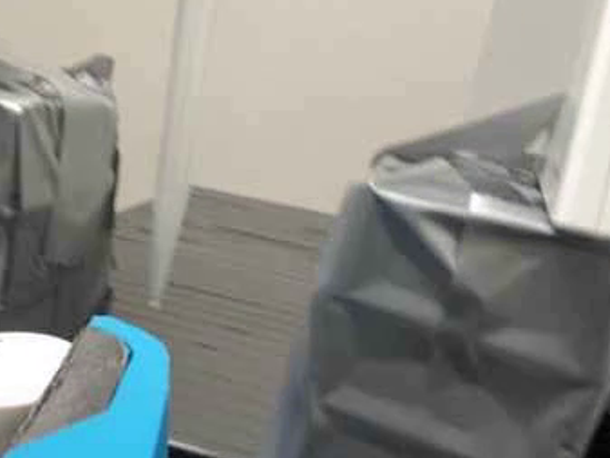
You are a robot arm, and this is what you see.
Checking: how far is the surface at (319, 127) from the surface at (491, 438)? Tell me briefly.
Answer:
About 54.4 cm.
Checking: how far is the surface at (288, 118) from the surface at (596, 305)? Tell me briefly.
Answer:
About 56.2 cm.
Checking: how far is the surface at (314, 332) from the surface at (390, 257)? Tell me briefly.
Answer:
About 3.3 cm.
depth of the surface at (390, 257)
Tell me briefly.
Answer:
That's 22.7 cm.
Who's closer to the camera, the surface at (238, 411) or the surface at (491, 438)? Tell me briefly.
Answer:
The surface at (491, 438) is closer.
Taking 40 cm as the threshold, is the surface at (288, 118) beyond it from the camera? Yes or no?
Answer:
Yes.
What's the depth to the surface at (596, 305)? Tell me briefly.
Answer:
Roughly 21.8 cm.
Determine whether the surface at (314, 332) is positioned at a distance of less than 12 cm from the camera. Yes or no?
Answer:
No.
